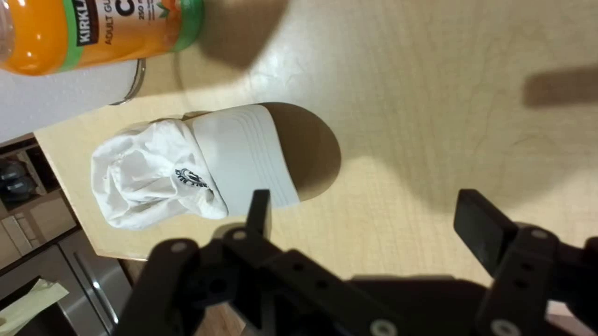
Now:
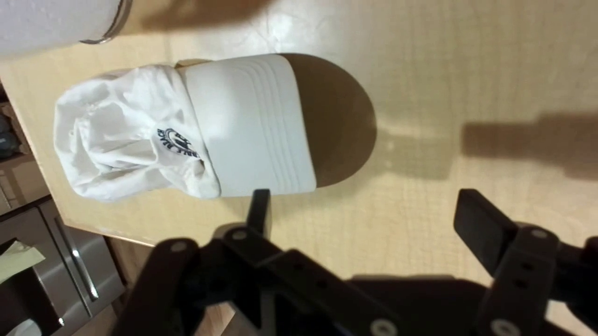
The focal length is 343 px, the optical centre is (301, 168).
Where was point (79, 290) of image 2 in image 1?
[102, 320]
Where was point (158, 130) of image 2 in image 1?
[175, 170]
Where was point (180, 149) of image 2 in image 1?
[193, 182]
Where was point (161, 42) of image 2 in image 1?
[170, 100]
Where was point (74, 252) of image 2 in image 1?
[95, 284]
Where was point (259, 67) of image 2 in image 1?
[247, 116]
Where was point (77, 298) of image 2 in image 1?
[102, 329]
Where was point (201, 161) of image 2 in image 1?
[210, 190]
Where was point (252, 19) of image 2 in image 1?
[239, 79]
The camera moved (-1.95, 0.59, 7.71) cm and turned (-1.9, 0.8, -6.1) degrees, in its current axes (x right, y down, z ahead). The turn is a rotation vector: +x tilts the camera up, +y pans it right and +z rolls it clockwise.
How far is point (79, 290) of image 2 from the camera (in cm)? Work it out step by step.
In image 1: (102, 320)
Lens distortion: small
Without the rotation = (102, 320) rotated by (1.9, -0.8, 6.1) degrees = (84, 286)
Disparity in x = 84 - 79 = 5 px, too small to triangulate
Depth ≈ 189.3 cm
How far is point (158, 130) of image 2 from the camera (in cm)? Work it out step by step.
In image 1: (175, 170)
Lens distortion: small
Without the rotation = (175, 170) rotated by (1.9, -0.8, 6.1) degrees = (171, 145)
Disparity in y = 145 - 130 = 15 px
Pixels from centre = 145 - 168 = -23 px
Depth = (focal length * move down - pixels from centre * move ahead) / disparity = (343 * 0.59 - (-23) * 7.71) / 15 = (202.37 - (-177.33)) / 15 = 379.7 / 15 = 25.3 cm
